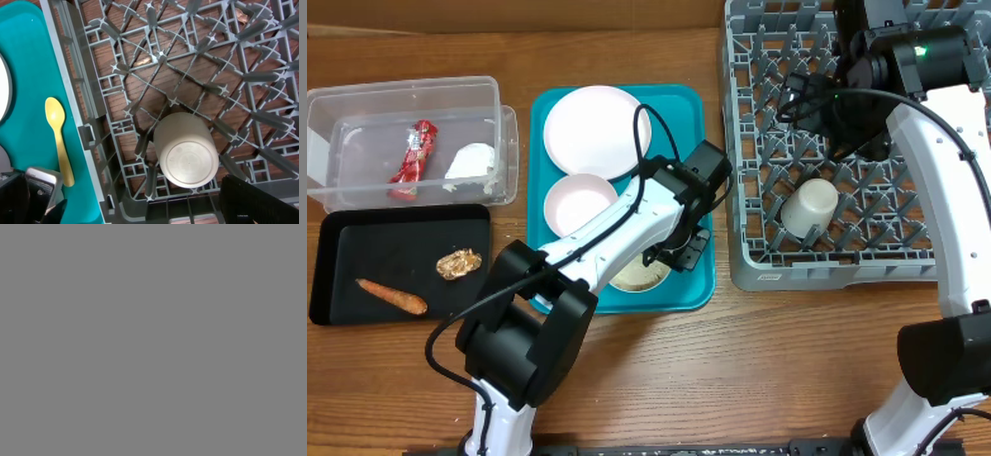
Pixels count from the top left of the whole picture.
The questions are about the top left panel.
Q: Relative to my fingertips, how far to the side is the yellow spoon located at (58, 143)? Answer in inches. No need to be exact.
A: Left 4 in.
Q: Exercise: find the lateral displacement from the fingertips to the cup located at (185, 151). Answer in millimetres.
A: Right 60 mm.
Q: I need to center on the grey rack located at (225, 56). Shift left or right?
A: Right.
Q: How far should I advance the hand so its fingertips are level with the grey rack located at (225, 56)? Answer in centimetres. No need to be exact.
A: Approximately 21 cm.
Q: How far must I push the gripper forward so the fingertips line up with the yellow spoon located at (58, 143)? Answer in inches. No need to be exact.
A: Approximately 9 in.
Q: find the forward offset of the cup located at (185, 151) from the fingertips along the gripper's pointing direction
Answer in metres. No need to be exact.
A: Approximately 0.09 m.
